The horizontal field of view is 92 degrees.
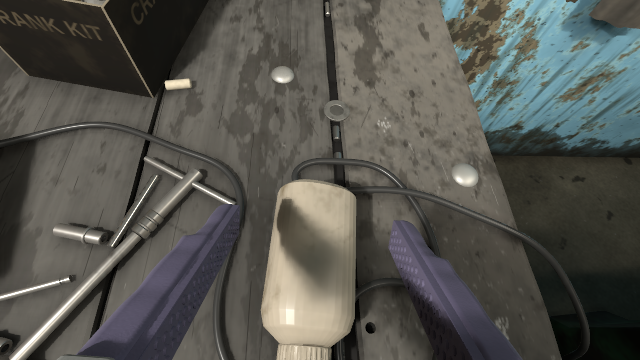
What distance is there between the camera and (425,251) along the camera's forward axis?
133 millimetres

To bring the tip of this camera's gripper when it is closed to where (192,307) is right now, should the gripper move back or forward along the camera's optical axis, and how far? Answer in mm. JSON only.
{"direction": "back", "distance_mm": 65}

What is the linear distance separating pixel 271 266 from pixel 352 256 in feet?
0.179

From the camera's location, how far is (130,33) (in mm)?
260

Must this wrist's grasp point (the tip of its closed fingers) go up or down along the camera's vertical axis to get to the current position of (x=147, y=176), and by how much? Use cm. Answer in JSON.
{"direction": "up", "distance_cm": 2.8}

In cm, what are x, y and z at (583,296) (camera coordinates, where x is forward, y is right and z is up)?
(105.9, 90.2, -39.9)

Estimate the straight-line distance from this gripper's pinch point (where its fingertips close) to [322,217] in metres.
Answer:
0.043

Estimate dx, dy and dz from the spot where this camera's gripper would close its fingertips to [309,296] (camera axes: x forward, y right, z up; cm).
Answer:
(1.8, -0.4, -4.4)

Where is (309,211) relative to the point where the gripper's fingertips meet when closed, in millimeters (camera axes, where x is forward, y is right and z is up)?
(43, -5, 4)

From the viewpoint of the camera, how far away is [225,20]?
14.72 inches

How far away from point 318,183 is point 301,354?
10.7 cm

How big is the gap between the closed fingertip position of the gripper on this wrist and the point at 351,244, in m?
0.056

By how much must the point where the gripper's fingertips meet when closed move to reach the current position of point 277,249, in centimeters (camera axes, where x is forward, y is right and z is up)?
(3.6, -2.6, -2.0)

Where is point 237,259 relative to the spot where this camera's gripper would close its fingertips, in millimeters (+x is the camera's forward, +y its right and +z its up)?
(76, -62, -37)

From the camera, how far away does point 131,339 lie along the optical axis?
7.4 centimetres

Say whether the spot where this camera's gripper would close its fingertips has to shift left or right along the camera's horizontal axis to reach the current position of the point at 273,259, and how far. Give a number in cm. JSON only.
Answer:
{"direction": "left", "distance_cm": 2.8}

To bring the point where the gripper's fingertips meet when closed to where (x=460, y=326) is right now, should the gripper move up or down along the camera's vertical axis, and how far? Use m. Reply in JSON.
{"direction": "down", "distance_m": 0.018}

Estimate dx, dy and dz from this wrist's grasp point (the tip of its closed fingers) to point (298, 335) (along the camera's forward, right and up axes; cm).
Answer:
(1.4, -1.0, -6.6)

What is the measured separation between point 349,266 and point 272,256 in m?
0.051

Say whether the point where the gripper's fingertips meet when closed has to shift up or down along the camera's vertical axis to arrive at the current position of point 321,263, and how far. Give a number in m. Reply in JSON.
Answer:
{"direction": "down", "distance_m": 0.028}
